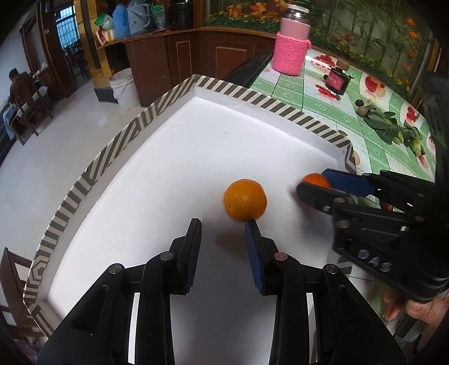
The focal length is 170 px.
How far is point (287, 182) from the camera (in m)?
0.169
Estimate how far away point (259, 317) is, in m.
0.103
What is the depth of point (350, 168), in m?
0.155
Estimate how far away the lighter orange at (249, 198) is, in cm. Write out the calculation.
Actual span ~ 3.4 cm
Edge pixels: (223, 204), (265, 195)
Span in the image = sqrt((265 - 223)**2 + (204 - 195)**2) = 43 px
Depth = focal length * actual span / span in the image = 170 * 3.4 / 43 = 13.4 cm
